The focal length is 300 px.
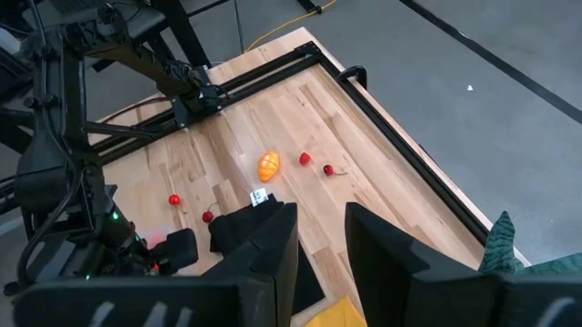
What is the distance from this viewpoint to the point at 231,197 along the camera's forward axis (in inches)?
25.90

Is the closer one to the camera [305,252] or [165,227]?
[305,252]

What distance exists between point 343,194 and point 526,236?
1.171m

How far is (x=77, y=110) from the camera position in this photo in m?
0.338

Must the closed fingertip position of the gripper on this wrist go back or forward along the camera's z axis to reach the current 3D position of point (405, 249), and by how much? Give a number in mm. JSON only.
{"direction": "back", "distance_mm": 40}

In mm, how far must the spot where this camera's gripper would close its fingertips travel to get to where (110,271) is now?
310

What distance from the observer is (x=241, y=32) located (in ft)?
7.923

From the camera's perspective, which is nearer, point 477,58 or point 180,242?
point 180,242

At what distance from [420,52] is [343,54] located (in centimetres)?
52.3

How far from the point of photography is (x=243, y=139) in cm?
74.1

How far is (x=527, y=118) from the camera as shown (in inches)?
63.11

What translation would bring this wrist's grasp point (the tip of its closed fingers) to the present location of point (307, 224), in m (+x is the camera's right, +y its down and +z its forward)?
(0.013, 0.103, 0.486)

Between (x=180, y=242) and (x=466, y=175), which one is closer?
(x=180, y=242)

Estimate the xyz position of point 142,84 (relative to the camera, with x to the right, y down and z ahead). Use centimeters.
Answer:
(-113.4, -59.4, 216.2)

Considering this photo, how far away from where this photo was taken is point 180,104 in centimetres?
80.6

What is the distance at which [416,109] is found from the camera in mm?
1756

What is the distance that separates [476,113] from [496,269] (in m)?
1.597

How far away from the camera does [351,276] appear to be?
531mm

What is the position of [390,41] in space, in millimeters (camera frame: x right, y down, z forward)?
(674, -882, 2104)

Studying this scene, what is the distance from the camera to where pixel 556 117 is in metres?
1.576

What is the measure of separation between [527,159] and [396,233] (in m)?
1.810

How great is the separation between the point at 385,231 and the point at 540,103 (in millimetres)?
2093

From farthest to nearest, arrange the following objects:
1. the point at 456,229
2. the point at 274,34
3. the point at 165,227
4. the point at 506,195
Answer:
the point at 274,34, the point at 506,195, the point at 165,227, the point at 456,229

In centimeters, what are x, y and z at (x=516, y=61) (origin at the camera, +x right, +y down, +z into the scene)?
(137.6, -64.5, 182.4)

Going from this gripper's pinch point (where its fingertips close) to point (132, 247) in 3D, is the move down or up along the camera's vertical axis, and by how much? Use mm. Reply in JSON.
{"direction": "down", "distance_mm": 81}

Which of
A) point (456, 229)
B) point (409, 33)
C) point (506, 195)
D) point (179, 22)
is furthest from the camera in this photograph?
point (409, 33)

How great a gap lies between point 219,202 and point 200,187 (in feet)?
0.221
